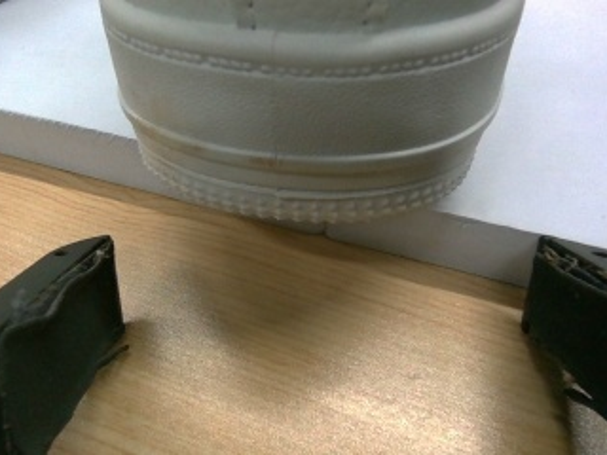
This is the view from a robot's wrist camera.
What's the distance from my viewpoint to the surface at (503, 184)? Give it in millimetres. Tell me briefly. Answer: It's about 106 mm away.
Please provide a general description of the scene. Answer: A white object with raised bands and a row of small bumps along its lower edge appears at the top centre, in front of a flat white surface. A light brown wood-grain surface fills the lower part of the view. Two black gripper fingers are visible at the left and right edges.
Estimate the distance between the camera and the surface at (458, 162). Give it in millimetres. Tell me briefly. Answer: Roughly 80 mm.
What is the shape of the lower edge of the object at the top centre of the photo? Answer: Rounded, curving downward
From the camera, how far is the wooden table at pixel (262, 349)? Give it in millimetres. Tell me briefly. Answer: 94 mm, roughly.
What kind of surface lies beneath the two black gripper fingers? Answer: A light brown wood-grain surface
